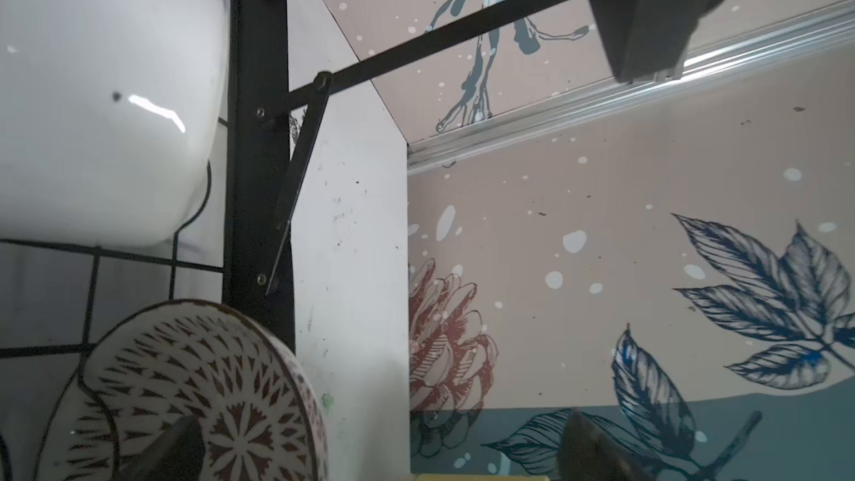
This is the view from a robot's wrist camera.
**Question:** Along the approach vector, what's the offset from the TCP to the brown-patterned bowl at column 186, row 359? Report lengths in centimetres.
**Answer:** 6 cm

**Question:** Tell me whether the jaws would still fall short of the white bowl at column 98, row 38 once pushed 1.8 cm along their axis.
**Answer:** Yes

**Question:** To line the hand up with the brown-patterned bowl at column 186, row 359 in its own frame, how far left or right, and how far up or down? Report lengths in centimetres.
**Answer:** Left 8 cm, down 4 cm

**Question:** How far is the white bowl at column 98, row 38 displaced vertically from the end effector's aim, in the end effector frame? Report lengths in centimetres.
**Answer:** Up 8 cm

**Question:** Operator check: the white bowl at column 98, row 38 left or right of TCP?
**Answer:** Left

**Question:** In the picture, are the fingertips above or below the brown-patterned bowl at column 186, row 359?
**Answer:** Below

